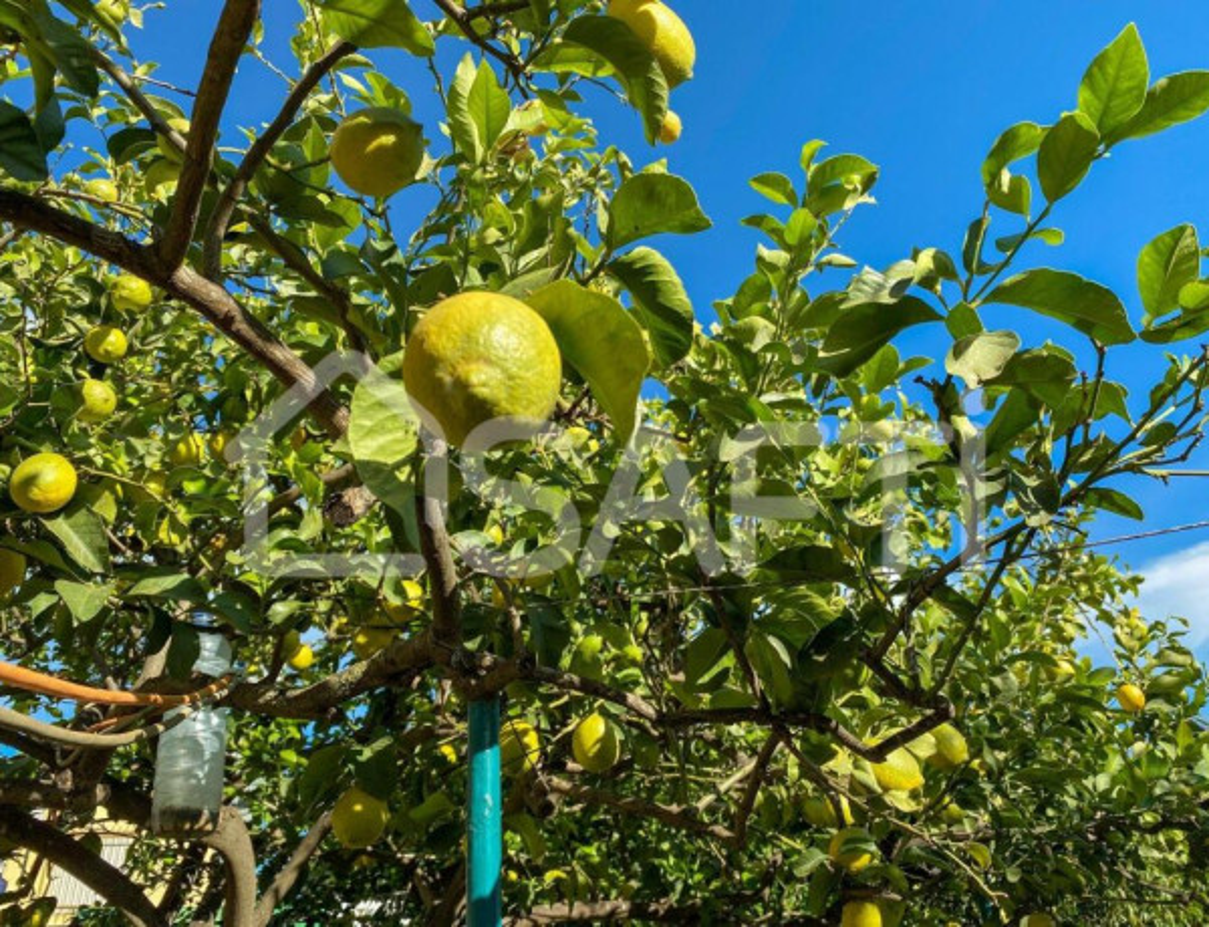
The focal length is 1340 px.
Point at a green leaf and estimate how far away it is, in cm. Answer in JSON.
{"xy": [599, 347], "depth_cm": 67.4}
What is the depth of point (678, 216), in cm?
74.7
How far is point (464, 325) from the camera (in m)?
0.66
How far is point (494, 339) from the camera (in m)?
0.66
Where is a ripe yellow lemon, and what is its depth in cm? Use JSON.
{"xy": [482, 363], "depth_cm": 65.2}
